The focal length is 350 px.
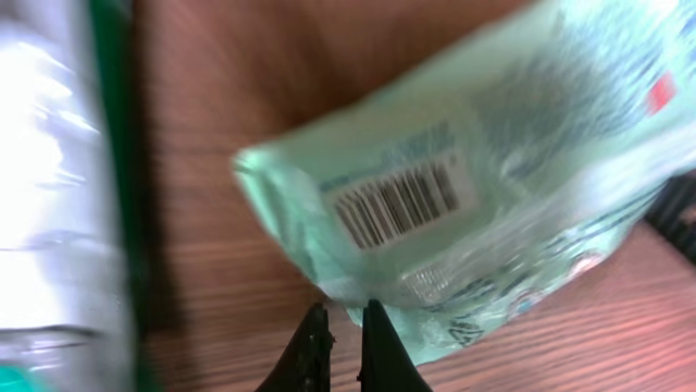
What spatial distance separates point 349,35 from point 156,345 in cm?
8.8

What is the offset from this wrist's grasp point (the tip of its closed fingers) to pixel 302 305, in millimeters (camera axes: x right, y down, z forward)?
(-12, -3, 5)

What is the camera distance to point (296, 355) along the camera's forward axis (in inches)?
2.64

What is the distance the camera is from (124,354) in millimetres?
71

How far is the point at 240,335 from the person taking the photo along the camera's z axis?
96 mm

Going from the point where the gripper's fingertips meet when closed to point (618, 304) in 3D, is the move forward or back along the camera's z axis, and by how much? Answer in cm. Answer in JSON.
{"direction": "forward", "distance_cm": 7.5}

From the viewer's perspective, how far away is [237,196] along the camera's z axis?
0.083 metres

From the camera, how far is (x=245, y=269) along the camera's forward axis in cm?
9.0

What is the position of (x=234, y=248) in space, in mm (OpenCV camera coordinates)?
(-28, 13, 87)

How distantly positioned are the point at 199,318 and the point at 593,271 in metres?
0.156

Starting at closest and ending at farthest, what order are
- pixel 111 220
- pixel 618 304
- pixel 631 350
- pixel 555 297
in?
pixel 111 220 < pixel 555 297 < pixel 618 304 < pixel 631 350

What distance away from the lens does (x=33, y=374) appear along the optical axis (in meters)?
0.062

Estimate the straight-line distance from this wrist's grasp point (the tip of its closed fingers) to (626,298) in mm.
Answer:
158

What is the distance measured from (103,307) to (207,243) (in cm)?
2.4

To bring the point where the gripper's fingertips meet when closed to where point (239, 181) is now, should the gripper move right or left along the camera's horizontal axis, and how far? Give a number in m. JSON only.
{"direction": "left", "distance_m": 0.024}

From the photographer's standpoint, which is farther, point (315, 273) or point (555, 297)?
point (555, 297)

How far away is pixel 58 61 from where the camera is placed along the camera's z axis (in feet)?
0.169

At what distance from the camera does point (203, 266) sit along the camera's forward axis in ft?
0.280

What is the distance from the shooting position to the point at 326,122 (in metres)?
0.084

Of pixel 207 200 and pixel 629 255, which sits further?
pixel 629 255

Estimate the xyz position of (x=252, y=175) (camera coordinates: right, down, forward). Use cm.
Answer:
(-2.2, -0.5, 8.2)

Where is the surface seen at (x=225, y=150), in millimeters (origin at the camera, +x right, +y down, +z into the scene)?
(-27, -10, 78)

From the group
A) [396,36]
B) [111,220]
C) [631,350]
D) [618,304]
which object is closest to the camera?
[111,220]

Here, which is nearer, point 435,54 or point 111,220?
point 111,220

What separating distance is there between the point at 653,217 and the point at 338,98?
122 millimetres

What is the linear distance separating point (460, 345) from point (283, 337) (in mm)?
71
